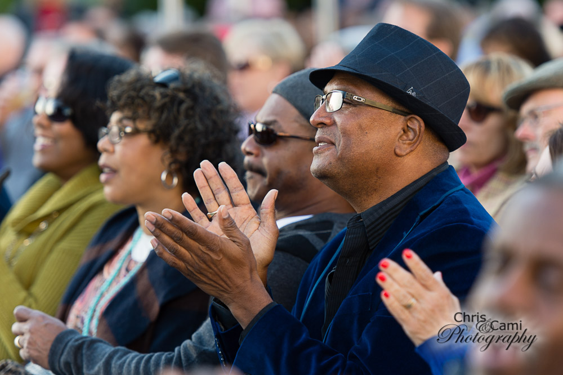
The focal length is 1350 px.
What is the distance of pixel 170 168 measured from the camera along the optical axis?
269 inches

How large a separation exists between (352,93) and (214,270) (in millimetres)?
874

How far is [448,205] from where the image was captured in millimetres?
4234

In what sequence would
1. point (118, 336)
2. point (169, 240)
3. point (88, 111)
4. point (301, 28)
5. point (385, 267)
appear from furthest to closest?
point (301, 28), point (88, 111), point (118, 336), point (169, 240), point (385, 267)

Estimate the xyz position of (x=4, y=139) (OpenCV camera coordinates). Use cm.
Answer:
(-269, -47, 1305)

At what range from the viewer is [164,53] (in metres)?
11.4

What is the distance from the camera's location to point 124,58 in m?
9.37

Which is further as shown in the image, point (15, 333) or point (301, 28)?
point (301, 28)

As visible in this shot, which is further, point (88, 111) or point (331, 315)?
point (88, 111)

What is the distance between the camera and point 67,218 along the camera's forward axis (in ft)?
26.7

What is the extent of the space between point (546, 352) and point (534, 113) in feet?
17.2

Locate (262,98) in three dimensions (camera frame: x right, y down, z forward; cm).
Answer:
(-18, -81, 1226)

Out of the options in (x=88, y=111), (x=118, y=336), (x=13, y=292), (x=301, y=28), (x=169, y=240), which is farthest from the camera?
(x=301, y=28)

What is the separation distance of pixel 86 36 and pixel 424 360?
14.7 m

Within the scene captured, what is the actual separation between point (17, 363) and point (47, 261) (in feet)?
5.16

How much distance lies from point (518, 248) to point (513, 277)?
52 mm

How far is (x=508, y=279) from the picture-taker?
2359 millimetres

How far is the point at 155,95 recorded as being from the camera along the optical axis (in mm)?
6883

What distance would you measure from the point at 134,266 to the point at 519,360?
14.7 ft

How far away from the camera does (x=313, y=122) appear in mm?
4879

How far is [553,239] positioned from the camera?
2254mm

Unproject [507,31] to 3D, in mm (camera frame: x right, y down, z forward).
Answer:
(1724, -1187, 10281)

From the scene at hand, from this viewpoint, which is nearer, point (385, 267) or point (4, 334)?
point (385, 267)
